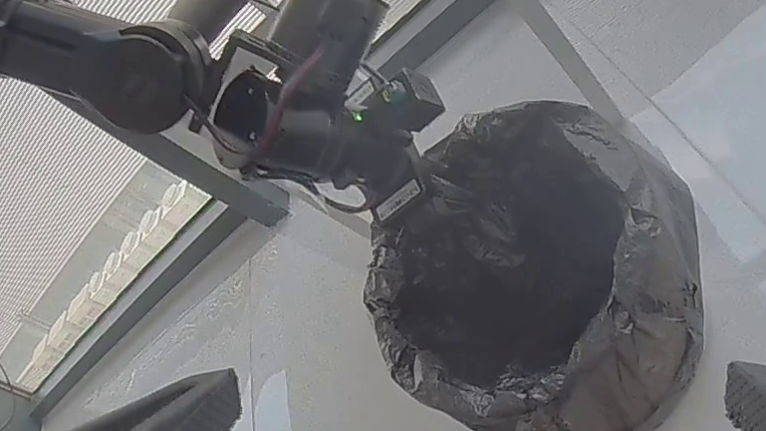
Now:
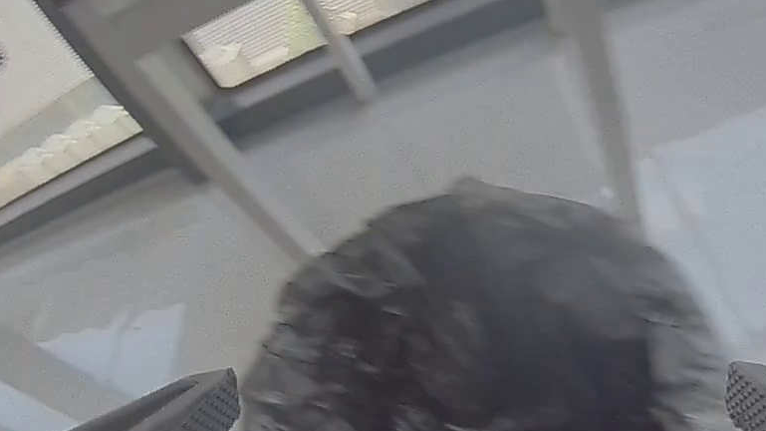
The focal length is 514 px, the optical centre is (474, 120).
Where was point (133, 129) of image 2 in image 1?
[203, 197]
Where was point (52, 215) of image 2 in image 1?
[151, 303]
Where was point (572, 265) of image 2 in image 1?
[541, 144]
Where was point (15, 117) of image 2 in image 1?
[94, 229]
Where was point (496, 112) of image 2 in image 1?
[490, 82]
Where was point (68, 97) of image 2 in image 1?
[135, 196]
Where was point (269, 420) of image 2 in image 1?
[387, 305]
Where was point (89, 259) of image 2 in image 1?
[198, 323]
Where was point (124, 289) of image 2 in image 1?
[238, 332]
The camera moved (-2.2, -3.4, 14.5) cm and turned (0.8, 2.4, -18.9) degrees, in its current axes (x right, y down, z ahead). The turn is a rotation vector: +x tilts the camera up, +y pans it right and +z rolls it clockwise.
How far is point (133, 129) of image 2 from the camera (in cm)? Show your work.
Match in image 1: (203, 197)
Lens distortion: too large to triangulate
Depth ≈ 92.5 cm
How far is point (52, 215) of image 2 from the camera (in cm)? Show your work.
Match in image 1: (151, 303)
Lens distortion: too large to triangulate
Depth ≈ 95.1 cm
